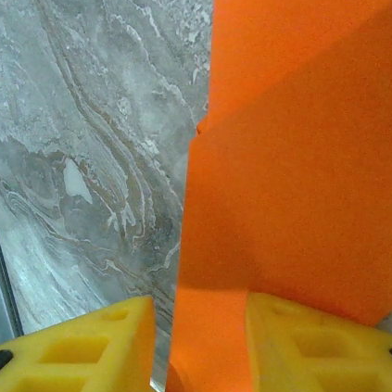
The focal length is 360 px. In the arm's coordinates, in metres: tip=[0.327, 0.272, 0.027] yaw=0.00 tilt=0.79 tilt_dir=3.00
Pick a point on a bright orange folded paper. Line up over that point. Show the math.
Bright orange folded paper: at (317, 137)
Going straight down, the gripper lands at: (216, 301)
Error right in the image ≈ 0.024 m
Error up in the image ≈ 0.049 m
Image right, in the arm's axes = (cos(yaw), sin(yaw)) = (cos(0.00), sin(0.00)) = (1.000, 0.000)
Image up, in the arm's axes = (-sin(yaw), cos(yaw)) = (0.000, 1.000)
Move = error right * image right + error up * image up = 0.024 * (1.000, 0.000) + 0.049 * (0.000, 1.000) = (0.024, 0.049) m
New position = tip + move = (0.327, 0.272) + (0.024, 0.049) = (0.351, 0.321) m
Distance to move = sqrt(0.024^2 + 0.049^2) = 0.055 m
Lined up to begin with (within 0.02 m)? 0.055 >= 0.02, so no
